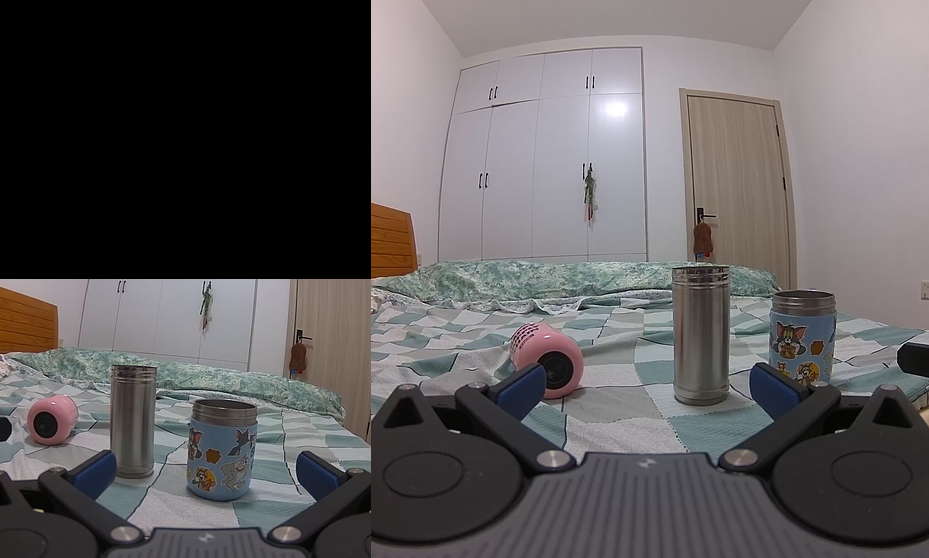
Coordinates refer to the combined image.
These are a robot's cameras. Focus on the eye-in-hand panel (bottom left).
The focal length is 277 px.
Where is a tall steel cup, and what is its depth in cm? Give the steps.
Pixel: (133, 419)
Opposite edges: (109, 421), (154, 422)
Size in the image = sqrt((154 - 109)^2 + (422 - 421)^2) = 45 px
Physical size ≈ 6.0 cm
Depth = focal length * physical size / size in the image = 277 * 6.0 / 45 = 36.9 cm
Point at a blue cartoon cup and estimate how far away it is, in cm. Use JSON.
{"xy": [221, 449], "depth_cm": 29.6}
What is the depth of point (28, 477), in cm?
25.5
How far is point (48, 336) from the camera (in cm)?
202.7
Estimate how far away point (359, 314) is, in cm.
215.9
